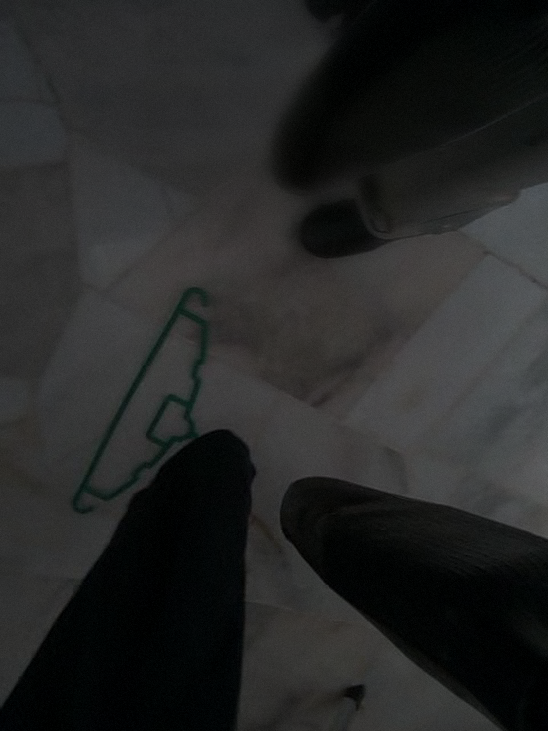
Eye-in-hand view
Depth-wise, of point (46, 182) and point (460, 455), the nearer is point (46, 182).
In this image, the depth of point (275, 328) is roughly 63.4cm.
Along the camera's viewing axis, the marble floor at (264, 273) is 61.9cm out.
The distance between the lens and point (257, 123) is 58.3cm.
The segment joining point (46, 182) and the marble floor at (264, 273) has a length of 30.4cm.
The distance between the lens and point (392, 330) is 63.9cm.
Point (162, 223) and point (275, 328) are 20.4cm apart.
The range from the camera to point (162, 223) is 60.2cm.
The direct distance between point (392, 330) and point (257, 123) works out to 32.4cm.
